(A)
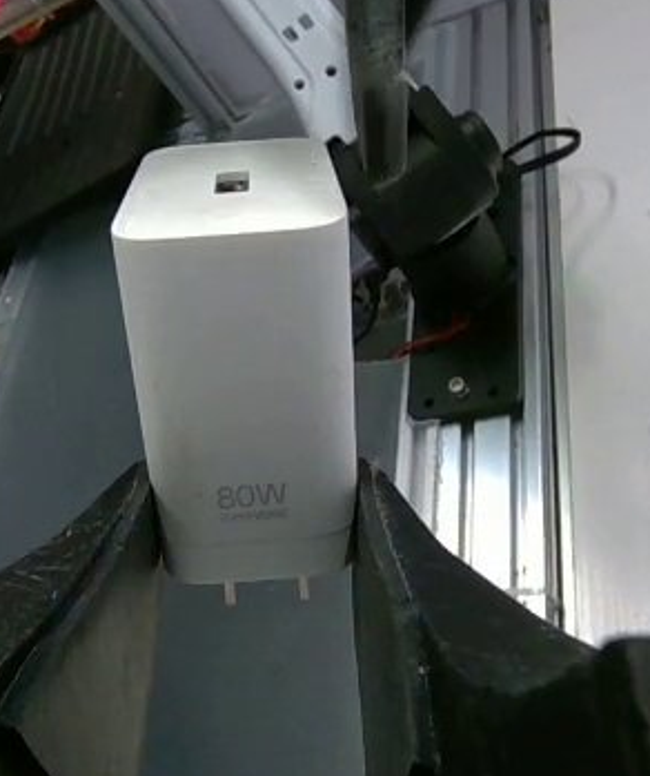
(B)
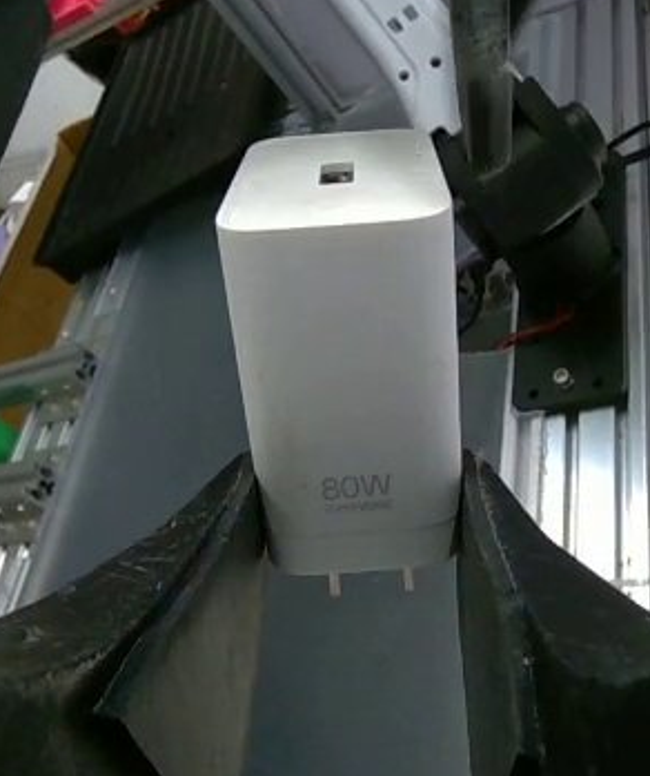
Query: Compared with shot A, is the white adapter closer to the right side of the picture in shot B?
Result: yes
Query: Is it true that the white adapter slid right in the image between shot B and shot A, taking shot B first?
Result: no
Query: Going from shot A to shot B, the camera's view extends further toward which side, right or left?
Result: left
